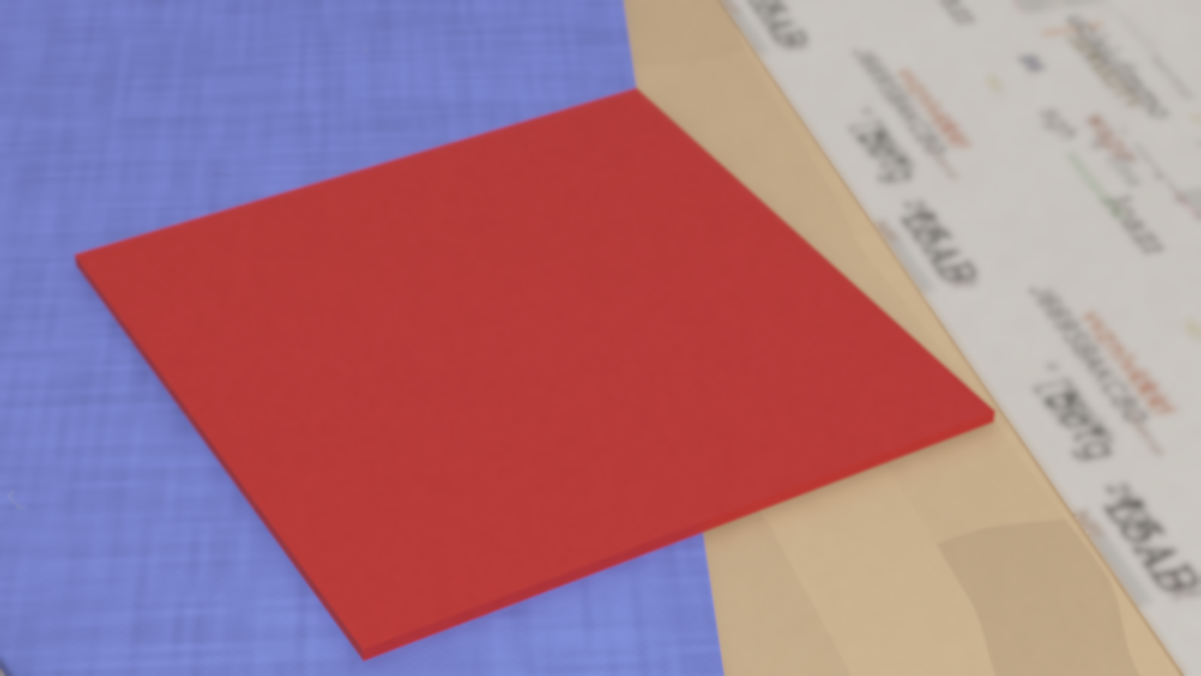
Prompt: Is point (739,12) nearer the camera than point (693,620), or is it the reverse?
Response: point (693,620)

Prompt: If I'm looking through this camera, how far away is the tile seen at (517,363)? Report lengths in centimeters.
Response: 40.2

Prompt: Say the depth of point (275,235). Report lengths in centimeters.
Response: 42.8

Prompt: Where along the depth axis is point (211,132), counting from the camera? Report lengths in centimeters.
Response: 45.6

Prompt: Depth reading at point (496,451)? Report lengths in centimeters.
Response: 38.6

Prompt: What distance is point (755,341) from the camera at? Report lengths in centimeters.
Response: 40.8

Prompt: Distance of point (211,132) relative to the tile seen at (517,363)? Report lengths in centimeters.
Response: 8.5

